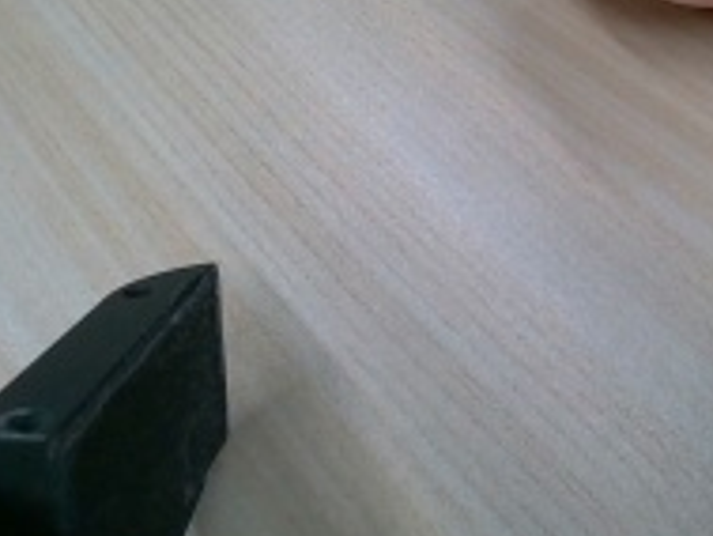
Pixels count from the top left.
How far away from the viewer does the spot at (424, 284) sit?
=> Somewhere near 11.3 centimeters.
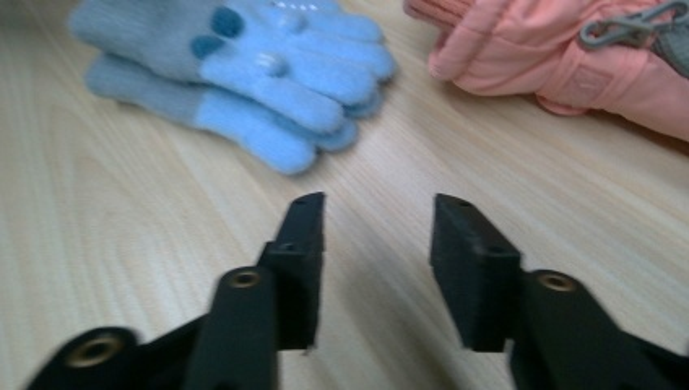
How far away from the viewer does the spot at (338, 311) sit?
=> Somewhere near 11.5 centimeters.
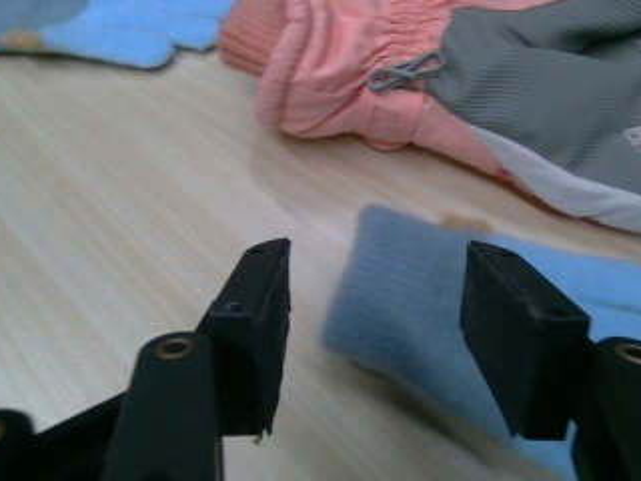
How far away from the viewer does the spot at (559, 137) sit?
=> Somewhere near 14.8 centimeters.
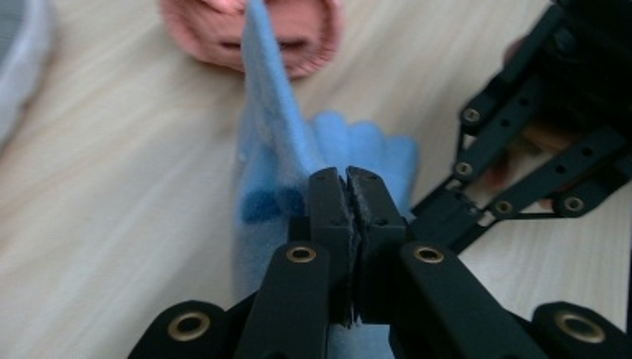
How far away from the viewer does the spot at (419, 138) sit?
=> Somewhere near 20.9 centimeters.
